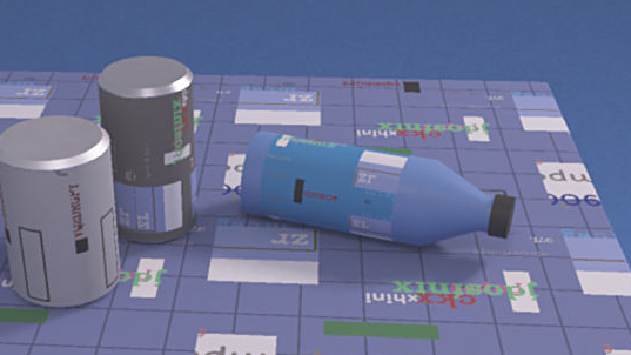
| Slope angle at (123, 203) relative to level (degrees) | 90 |
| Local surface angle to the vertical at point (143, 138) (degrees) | 0 |
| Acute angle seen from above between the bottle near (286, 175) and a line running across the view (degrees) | 18 |
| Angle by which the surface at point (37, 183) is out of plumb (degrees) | 0 |
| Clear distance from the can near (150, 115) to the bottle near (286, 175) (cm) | 3 |
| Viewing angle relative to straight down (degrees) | 62 |
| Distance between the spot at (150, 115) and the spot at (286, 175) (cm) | 11 |
